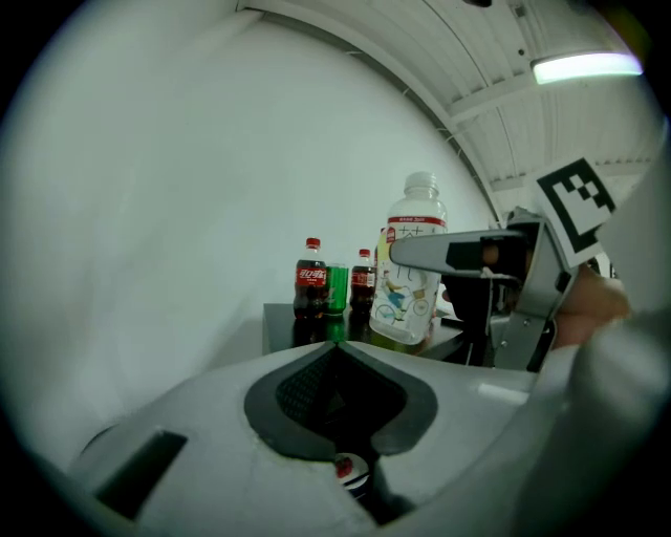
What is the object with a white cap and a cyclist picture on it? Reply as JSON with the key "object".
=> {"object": "bottle"}
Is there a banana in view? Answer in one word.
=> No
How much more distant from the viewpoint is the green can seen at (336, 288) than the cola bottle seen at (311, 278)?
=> 5.2 cm
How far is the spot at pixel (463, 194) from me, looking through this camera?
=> 148.6 cm
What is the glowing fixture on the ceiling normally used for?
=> Lighting the room
